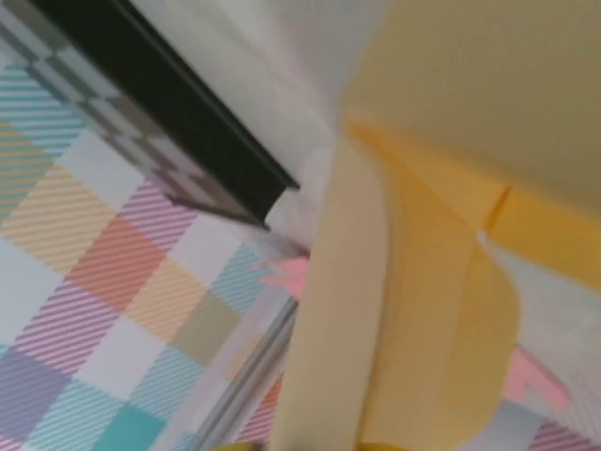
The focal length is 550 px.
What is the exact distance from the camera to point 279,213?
52.3 cm

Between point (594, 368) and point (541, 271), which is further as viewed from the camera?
point (594, 368)

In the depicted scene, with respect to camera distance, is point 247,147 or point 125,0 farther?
point 247,147

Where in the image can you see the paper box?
[334, 344]

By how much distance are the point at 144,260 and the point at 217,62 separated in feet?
1.21

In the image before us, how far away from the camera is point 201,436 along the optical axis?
0.78m

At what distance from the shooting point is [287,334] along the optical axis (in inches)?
32.61

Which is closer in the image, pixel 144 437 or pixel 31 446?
pixel 31 446

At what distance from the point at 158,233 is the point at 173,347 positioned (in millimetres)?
163

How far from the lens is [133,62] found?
1.125 ft

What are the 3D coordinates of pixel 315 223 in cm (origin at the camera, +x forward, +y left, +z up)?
(48.1, -1.4, 0.1)

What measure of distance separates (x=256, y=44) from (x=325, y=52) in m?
0.05

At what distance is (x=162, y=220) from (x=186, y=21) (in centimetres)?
36.5

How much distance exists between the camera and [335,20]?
9.22 inches

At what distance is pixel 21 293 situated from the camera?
0.55 meters

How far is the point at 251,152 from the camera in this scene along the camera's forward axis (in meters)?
0.40

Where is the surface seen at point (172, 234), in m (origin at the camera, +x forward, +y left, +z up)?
(0.663, 0.153, -0.012)

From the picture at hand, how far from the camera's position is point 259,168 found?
406mm
